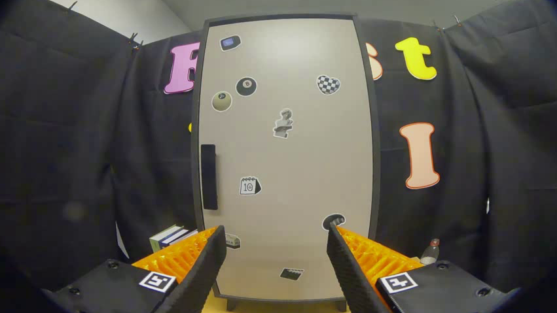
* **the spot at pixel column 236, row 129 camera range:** 418mm.
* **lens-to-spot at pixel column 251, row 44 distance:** 417mm.
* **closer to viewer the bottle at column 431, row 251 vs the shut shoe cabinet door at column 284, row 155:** The shut shoe cabinet door.
